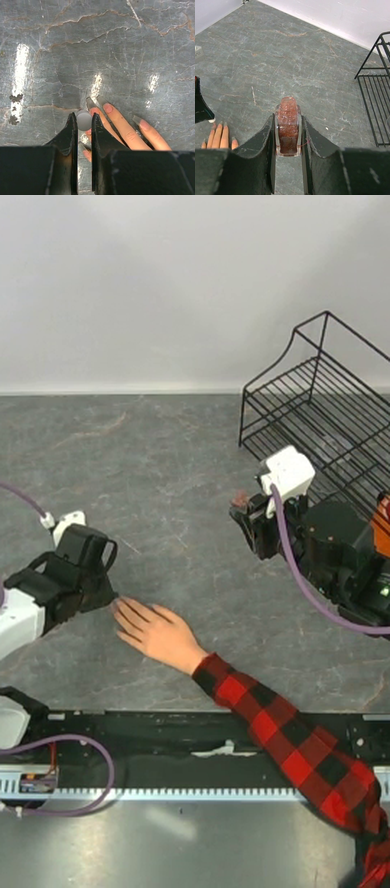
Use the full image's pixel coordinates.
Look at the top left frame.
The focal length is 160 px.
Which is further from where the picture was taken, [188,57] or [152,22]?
[188,57]

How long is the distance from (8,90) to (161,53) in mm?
179

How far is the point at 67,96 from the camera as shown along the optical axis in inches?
7.03

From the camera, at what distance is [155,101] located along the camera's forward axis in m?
0.211

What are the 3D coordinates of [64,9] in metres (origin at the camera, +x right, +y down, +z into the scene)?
(-0.032, -0.086, 0.154)

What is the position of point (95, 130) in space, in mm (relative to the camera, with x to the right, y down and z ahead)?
(-2, 21, 102)

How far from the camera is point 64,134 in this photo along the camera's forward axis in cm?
9.9

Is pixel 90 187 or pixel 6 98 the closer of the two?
pixel 6 98

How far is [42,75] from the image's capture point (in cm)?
16.5

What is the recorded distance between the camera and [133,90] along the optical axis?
0.199 meters

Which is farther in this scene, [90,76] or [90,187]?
[90,187]

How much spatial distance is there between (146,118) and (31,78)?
15.2 centimetres

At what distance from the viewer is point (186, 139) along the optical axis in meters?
0.245

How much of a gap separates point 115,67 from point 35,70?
3.51 inches

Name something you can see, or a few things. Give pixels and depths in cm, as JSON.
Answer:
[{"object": "round white cap", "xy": [84, 122], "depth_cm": 13.6}]

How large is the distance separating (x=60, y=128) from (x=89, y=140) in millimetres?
39

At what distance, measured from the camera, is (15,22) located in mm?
146

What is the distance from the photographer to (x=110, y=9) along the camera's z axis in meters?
0.166
